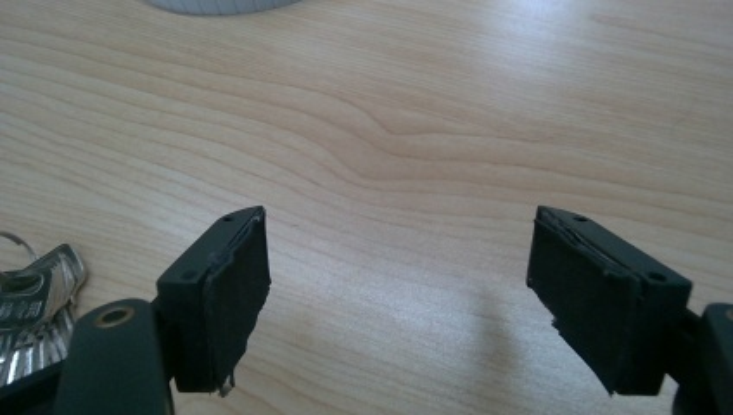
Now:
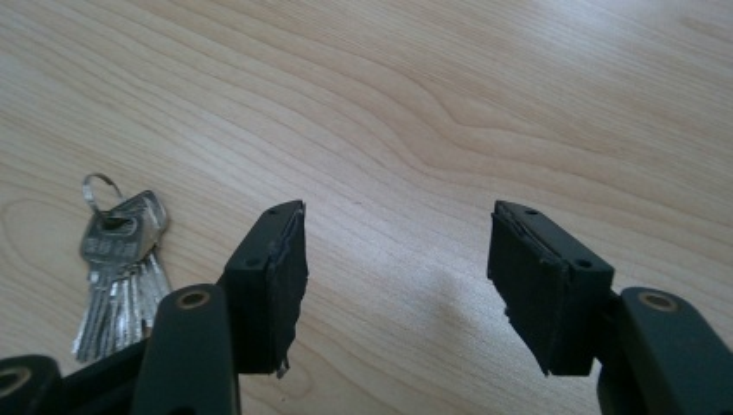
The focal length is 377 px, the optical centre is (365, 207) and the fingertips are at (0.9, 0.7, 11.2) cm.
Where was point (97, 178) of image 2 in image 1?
[4, 238]
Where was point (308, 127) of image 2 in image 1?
[238, 157]
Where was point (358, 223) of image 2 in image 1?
[296, 247]
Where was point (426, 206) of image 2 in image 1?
[367, 219]
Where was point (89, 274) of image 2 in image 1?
out of view
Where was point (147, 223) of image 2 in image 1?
[58, 278]
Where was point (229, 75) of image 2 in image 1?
[155, 119]
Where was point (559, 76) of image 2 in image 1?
[486, 78]
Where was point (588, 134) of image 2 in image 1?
[523, 125]
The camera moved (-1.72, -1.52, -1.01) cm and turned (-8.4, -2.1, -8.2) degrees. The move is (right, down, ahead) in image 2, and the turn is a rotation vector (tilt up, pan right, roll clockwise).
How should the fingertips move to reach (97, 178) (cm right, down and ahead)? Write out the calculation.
Same point in image 1: (4, 238)
Lens distortion: small
With the camera's turn undone = (4, 238) rotated by (8.4, 2.1, 8.2) degrees = (30, 133)
Parallax in x = 30 - 97 = -67 px
Pixels from centre = 30 - 365 = -335 px
Depth = (focal length * move right - pixels from centre * move ahead) / parallax = (377 * (-1.72) - (-335) * (-1.01)) / (-67) = (-648.44 - 338.35) / (-67) = -986.79 / (-67) = 14.7 cm
Right of the camera ~ -10.6 cm
Down from the camera ~ -1.1 cm
Offset = (right, down, depth) - fingertips = (-10.6, -1.1, 14.7) - (0.9, 0.7, 11.2) = (-11.5, -1.8, 3.5) cm
Between the fingers? no
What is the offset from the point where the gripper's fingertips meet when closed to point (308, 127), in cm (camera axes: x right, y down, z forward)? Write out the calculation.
Same point in image 1: (238, 157)
Lens distortion: small
With the camera's turn undone = (238, 157) rotated by (8.4, 2.1, 8.2) degrees = (262, 83)
Parallax in x = 262 - 308 = -46 px
Pixels from centre = 262 - 365 = -103 px
Depth = (focal length * move right - pixels from centre * move ahead) / parallax = (377 * (-1.72) - (-103) * (-1.01)) / (-46) = (-648.44 - 104.03) / (-46) = -752.47 / (-46) = 16.4 cm
Right of the camera = (x - centre x) * depth / focal length = (308 - 365) * 16.4 / 377 = -2.5 cm
Down from the camera = (y - centre y) * depth / focal length = (127 - 207) * 16.4 / 377 = -3.5 cm
Offset = (right, down, depth) - fingertips = (-2.5, -3.5, 16.4) - (0.9, 0.7, 11.2) = (-3.4, -4.2, 5.2) cm
Between the fingers? no
